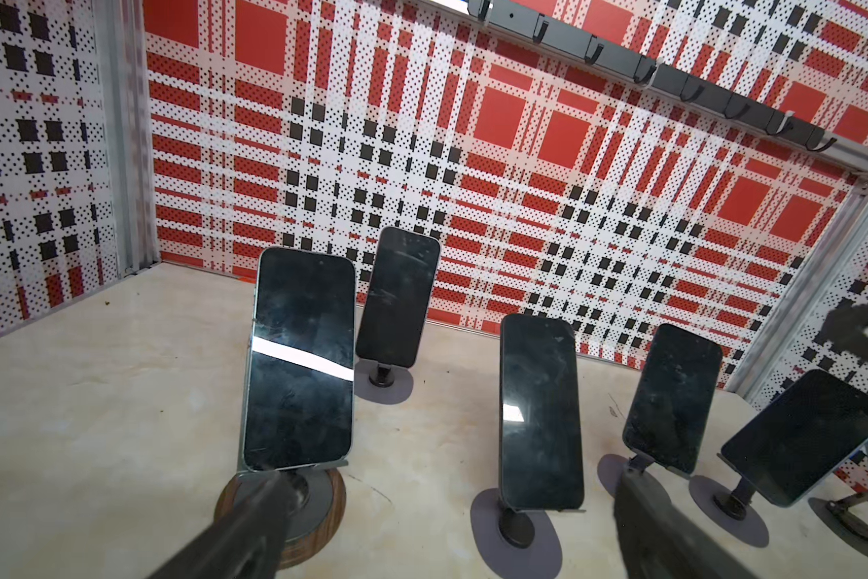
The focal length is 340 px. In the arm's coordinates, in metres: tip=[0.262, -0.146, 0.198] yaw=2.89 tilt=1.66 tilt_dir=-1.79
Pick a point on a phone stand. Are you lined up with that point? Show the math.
Phone stand: at (314, 516)
Spot straight below the gripper: below the image
Gap right in the image ≈ -0.055 m
Gap up in the image ≈ 0.122 m
Image right, in the arm's axes = (cos(yaw), sin(yaw)) = (cos(2.89), sin(2.89)) = (-0.969, 0.249)
Image up, in the arm's axes = (-sin(yaw), cos(yaw)) = (-0.249, -0.969)
Move = gap right × image right + gap up × image up = -0.055 × (-0.969, 0.249) + 0.122 × (-0.249, -0.969) = (0.023, -0.132) m
Goal = tip + move = (0.262, -0.146) + (0.023, -0.132) = (0.285, -0.278) m
Distance to move = √(0.023² + (-0.132)²) = 0.134 m
Lined up (within 0.02 m)? 0.134 ≥ 0.02, so no
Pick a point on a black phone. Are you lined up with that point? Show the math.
Black phone: at (679, 375)
Spot straight below the gripper: below the image
Gap right in the image ≈ 0.284 m
Gap up in the image ≈ 0.259 m
Image right, in the arm's axes = (cos(yaw), sin(yaw)) = (cos(2.89), sin(2.89)) = (-0.969, 0.249)
Image up, in the arm's axes = (-sin(yaw), cos(yaw)) = (-0.249, -0.969)
Move = gap right × image right + gap up × image up = 0.284 × (-0.969, 0.249) + 0.259 × (-0.249, -0.969) = (-0.340, -0.180) m
Goal = tip + move = (0.262, -0.146) + (-0.340, -0.180) = (-0.078, -0.326) m
Distance to move = √((-0.340)² + (-0.180)²) = 0.385 m
Lined up (within 0.02 m)? 0.385 ≥ 0.02, so no
